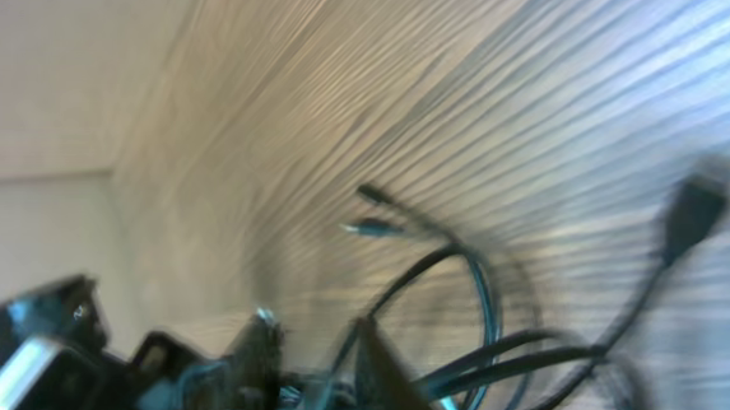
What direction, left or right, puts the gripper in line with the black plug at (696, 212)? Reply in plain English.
The side of the gripper that the black plug at (696, 212) is on is the right.
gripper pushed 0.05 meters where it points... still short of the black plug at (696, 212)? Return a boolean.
True
